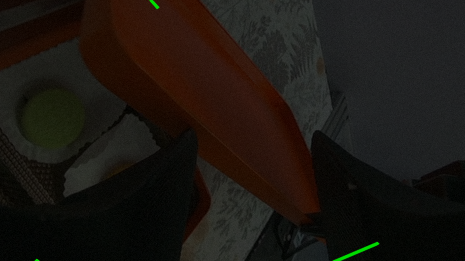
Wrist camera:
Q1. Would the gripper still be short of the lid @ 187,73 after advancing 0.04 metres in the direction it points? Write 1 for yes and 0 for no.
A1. 1

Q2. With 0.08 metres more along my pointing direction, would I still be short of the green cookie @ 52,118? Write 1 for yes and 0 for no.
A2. 0

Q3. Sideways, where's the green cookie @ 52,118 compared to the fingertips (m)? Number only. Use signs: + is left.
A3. 0.148

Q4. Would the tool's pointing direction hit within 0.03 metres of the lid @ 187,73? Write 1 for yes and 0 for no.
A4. 0

